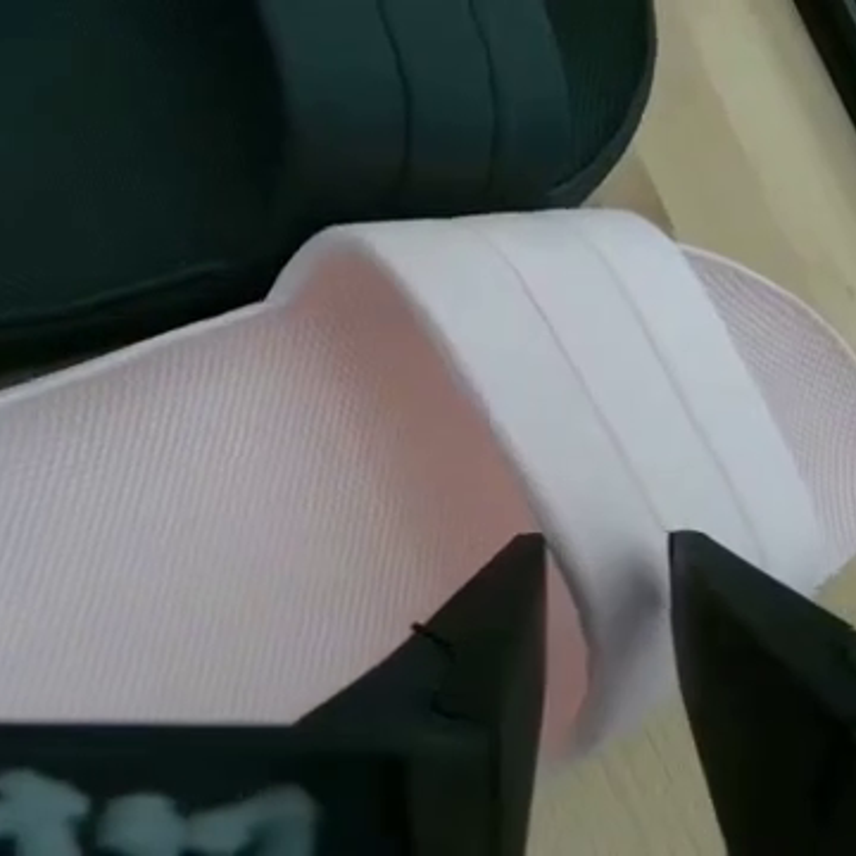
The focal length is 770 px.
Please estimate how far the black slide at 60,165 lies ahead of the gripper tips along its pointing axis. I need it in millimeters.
~44 millimeters
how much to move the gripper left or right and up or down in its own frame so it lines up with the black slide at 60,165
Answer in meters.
left: 0.092 meters; up: 0.053 meters
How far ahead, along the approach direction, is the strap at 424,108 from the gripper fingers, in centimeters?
~4.8 centimeters
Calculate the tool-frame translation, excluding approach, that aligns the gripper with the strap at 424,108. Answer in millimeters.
left: 29 millimeters; up: 62 millimeters
